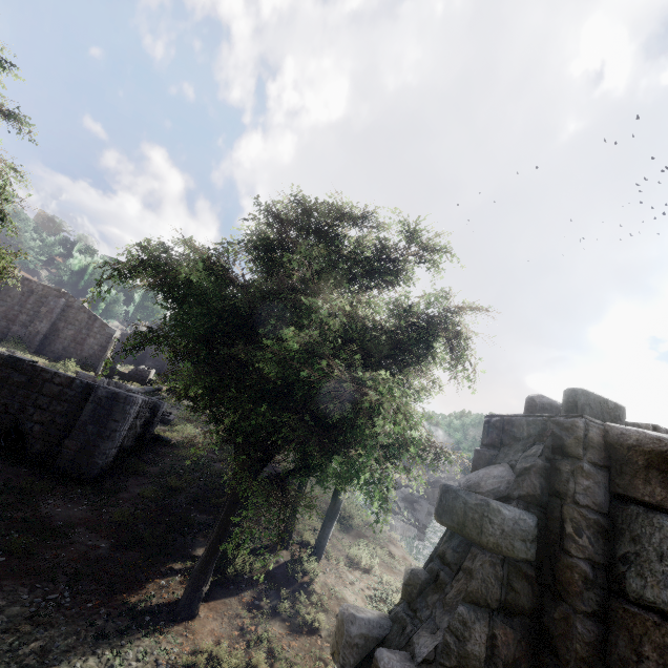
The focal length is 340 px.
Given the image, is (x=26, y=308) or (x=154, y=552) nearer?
(x=154, y=552)

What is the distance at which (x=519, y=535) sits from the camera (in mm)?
2733

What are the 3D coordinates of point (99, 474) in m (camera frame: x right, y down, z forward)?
(-8.55, 5.09, 12.27)

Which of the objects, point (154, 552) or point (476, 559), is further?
point (154, 552)

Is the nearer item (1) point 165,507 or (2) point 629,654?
(2) point 629,654

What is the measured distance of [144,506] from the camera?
429 inches

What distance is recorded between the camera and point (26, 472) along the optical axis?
36.2 feet

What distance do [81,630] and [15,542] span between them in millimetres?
2973

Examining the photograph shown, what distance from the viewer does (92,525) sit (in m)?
9.40

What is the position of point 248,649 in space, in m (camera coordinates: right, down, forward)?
(-1.81, 6.67, 7.15)

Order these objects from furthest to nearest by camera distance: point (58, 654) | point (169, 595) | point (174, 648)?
point (169, 595)
point (174, 648)
point (58, 654)

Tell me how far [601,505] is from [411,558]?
14.5 metres

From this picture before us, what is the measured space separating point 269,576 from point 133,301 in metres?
75.0

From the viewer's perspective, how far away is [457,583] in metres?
2.74

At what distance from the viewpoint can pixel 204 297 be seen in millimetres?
6829

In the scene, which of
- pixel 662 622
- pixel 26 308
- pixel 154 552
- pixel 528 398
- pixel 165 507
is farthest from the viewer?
pixel 26 308

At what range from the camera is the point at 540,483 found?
298cm

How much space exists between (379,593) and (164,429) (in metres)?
15.5

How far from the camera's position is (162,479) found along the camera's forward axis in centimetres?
1315

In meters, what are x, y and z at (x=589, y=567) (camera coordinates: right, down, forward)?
(1.96, 1.79, 2.59)

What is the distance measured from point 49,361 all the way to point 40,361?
1.61 meters

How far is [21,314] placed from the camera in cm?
2968

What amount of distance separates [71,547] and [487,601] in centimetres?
1012
